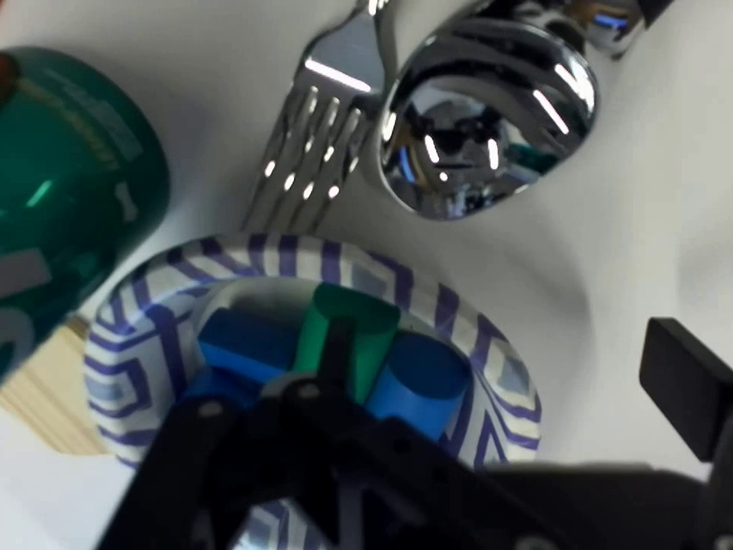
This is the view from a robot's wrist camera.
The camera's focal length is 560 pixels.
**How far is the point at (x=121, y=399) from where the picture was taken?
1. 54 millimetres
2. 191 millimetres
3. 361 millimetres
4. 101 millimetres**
2

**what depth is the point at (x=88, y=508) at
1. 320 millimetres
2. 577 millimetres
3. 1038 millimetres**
1

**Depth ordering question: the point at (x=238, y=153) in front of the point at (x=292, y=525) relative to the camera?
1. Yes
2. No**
1

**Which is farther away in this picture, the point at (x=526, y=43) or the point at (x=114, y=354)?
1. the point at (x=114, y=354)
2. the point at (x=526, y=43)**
1

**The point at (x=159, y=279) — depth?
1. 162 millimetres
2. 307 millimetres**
1

